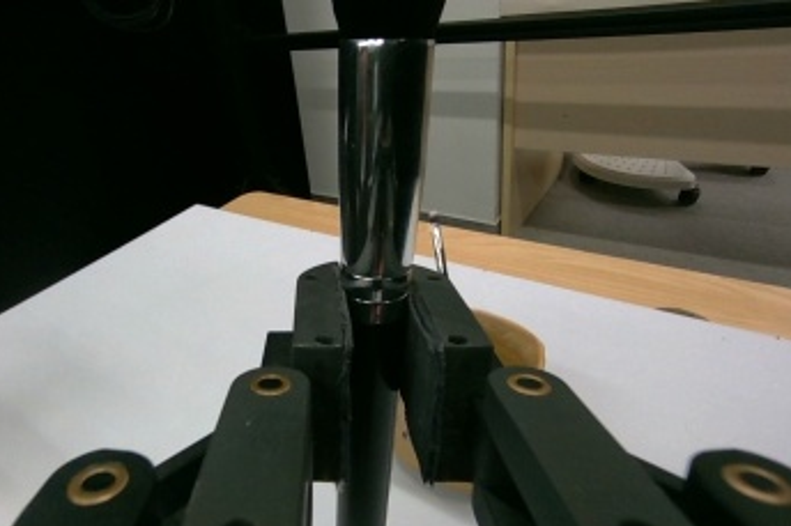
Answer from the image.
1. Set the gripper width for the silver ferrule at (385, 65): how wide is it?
13mm
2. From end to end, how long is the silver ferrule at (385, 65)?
44mm
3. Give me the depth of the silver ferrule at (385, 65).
70mm
